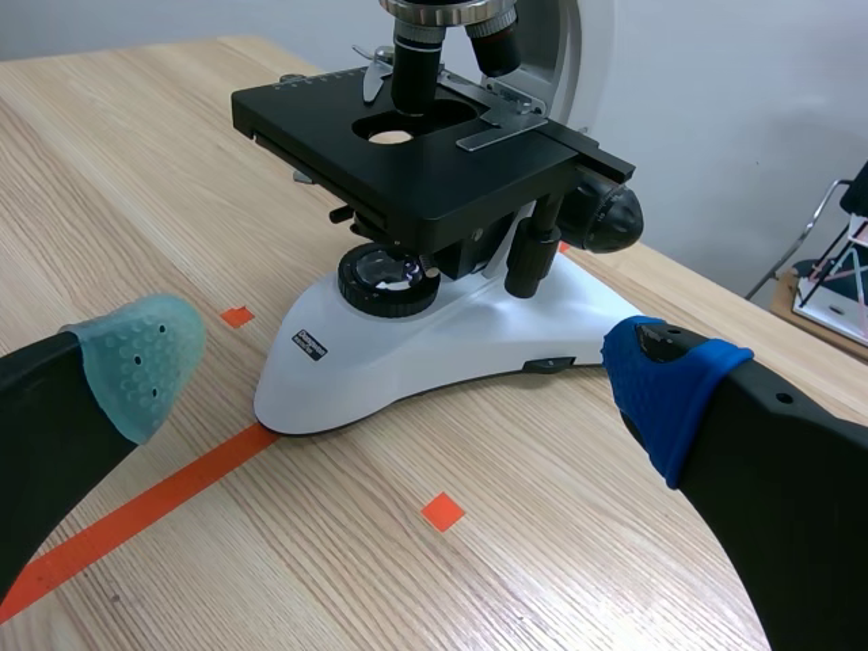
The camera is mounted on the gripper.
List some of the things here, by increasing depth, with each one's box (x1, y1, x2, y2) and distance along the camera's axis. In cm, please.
white and black microscope: [232, 0, 643, 435], 24.9 cm
orange tape strip: [0, 425, 279, 624], 26.1 cm
small orange tape square: [422, 492, 465, 533], 31.9 cm
small orange tape square: [221, 307, 255, 328], 40.6 cm

